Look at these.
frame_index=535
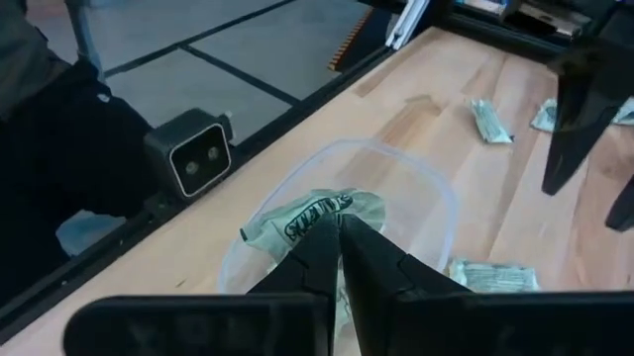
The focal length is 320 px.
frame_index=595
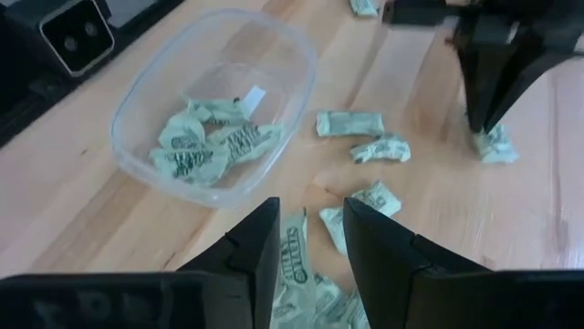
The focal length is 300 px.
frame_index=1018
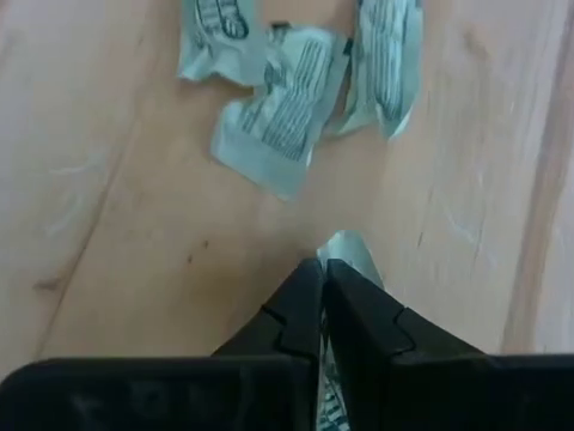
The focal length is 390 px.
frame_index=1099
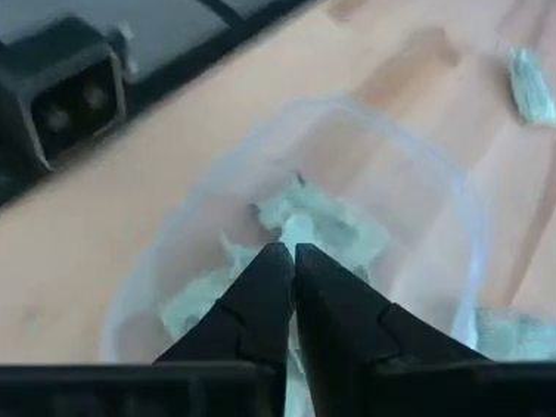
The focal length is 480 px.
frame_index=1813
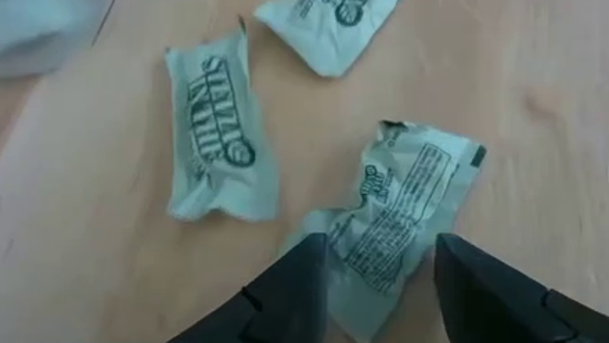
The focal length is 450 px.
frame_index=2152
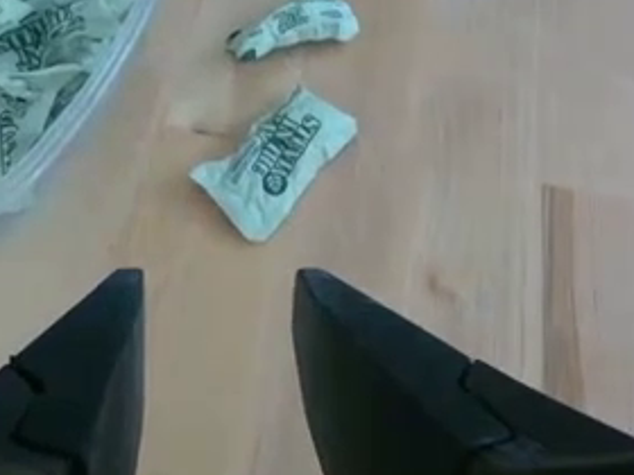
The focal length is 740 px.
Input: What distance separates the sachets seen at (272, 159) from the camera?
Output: 24.4 centimeters.
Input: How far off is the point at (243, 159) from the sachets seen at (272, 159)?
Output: 1.0 centimeters.
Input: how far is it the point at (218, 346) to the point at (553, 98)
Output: 15.9 centimeters.
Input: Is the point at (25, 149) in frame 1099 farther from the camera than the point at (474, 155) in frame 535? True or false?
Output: False.
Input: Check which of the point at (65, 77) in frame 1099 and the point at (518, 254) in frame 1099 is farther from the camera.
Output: The point at (518, 254) in frame 1099.
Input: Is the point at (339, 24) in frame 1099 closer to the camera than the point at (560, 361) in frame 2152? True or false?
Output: False.
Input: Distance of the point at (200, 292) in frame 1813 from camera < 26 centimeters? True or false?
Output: True.
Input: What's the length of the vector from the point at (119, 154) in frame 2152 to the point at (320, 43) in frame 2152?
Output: 8.9 centimeters.
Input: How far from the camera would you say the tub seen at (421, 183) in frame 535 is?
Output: 26.1 centimeters.
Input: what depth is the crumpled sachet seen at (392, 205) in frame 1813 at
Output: 10.3 centimeters.
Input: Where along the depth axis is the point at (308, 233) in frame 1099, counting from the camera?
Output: 21.0 centimeters.
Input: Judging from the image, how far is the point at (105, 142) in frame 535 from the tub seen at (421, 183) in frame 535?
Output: 54.6 centimeters.
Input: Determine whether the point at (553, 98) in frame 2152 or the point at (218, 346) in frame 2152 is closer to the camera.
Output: The point at (218, 346) in frame 2152.
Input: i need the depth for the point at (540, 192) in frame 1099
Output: 26.5 centimeters.
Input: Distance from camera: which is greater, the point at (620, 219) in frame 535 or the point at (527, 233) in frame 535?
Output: The point at (527, 233) in frame 535.
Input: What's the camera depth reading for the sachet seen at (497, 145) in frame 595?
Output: 25.0 centimeters.
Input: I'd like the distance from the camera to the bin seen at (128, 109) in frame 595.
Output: 21.8 centimeters.
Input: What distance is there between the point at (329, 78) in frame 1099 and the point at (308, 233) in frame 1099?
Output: 10.8 centimeters.
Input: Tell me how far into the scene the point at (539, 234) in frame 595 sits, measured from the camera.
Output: 22.6 centimeters.
